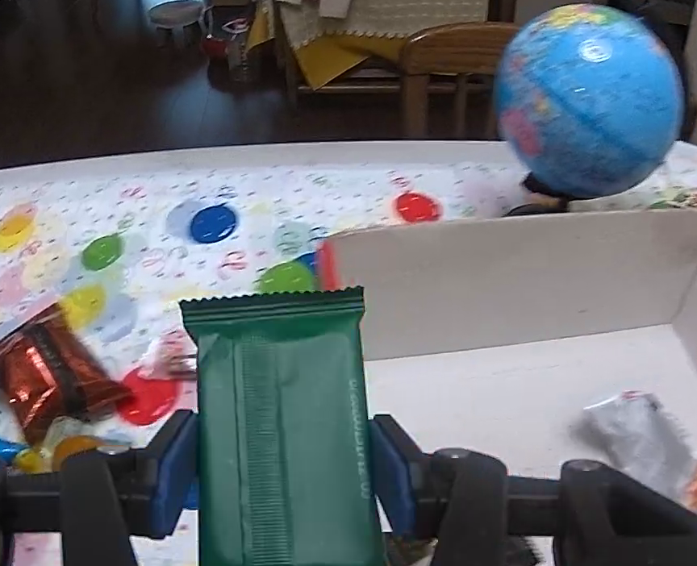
At what distance from the camera does the surface at (557,48) appear? Give it in metres.

That's 0.354 m.

If you measured from the camera, would the surface at (297,84) or the surface at (493,269) be closer?

That's the surface at (493,269).

In this image, which is closer: the surface at (603,345) or the surface at (341,77)?

Pretty sure it's the surface at (603,345).

how far is the surface at (603,345) from the surface at (493,269) in real life
Give it in metres.

I'd say 0.125 m.

Where along the depth axis is the surface at (93,194), counting from the camera? Give it in metres.

Roughly 0.549 m from the viewpoint.

Say the depth of the surface at (490,149). Give it in metres.

I'd say 0.611 m.

Could you tell me how far apart the surface at (490,149) and the surface at (341,77) really are? Give it in metres.

About 1.586 m, straight-line.

Distance of the surface at (557,48) relative to the surface at (93,194)? Give it in metres.

approx 0.437 m

